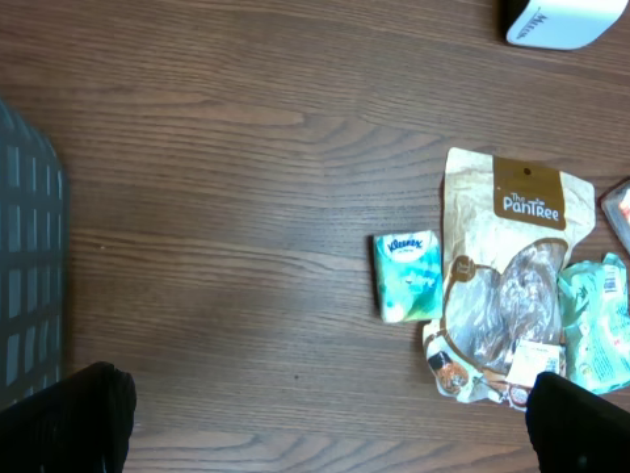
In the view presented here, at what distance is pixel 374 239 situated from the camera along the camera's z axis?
36.8 cm

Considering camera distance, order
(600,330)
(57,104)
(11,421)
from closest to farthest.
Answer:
(11,421) < (57,104) < (600,330)

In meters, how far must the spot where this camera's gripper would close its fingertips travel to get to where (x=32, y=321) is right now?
0.242

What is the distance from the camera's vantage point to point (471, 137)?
40.1cm

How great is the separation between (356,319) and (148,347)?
0.179 m

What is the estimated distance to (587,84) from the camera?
41.7 cm

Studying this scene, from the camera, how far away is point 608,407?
0.073m

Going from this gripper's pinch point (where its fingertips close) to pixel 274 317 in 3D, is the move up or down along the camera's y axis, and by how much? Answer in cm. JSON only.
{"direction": "down", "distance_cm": 3.7}

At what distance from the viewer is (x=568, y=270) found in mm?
390

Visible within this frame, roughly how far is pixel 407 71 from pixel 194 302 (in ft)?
0.933

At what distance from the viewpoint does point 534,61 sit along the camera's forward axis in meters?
0.411

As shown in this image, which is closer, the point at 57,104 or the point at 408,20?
the point at 57,104

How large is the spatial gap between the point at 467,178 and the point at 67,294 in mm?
361

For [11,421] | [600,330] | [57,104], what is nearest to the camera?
[11,421]

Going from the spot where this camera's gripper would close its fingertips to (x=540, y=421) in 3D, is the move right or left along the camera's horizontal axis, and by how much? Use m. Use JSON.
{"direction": "right", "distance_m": 0.047}

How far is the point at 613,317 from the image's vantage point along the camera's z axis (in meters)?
0.389

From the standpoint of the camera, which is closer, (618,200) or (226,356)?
(226,356)

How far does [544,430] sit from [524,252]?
0.315 metres

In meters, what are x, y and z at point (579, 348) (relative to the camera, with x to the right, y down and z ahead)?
(0.242, 0.102, 0.379)

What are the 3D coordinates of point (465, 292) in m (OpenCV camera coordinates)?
(0.133, 0.049, 0.373)

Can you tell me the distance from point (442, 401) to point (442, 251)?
14.0 centimetres

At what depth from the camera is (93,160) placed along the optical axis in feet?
1.183

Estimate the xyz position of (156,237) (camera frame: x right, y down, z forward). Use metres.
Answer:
(-0.134, 0.001, 0.365)

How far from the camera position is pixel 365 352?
0.383m

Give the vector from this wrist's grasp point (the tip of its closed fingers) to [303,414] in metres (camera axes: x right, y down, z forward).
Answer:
(-0.011, 0.123, 0.280)

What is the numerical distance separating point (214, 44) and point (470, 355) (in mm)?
353

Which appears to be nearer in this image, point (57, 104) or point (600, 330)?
point (57, 104)
